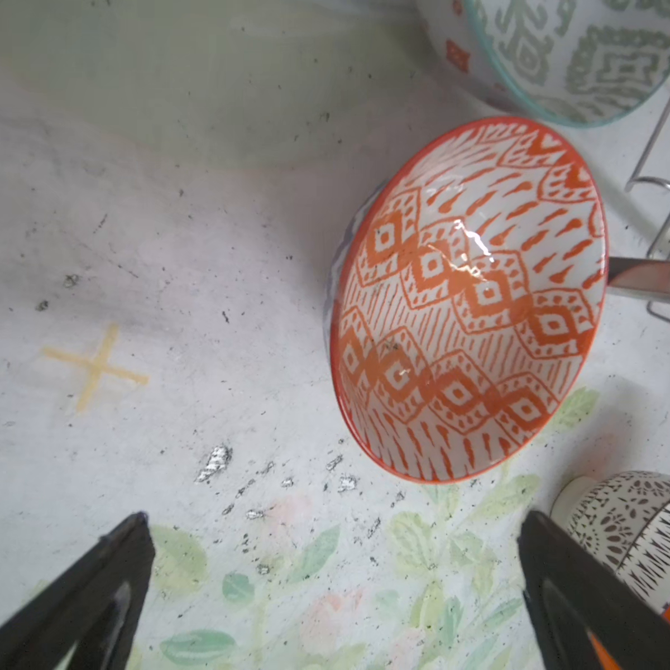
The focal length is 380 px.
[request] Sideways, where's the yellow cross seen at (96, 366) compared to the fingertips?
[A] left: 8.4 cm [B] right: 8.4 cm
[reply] [A]
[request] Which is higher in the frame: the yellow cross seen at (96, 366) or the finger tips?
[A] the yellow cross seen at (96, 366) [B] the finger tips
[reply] [A]
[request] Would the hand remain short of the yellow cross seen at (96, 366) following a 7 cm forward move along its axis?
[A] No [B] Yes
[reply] [A]
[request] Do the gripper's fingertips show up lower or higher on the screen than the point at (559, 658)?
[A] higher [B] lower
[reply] [A]
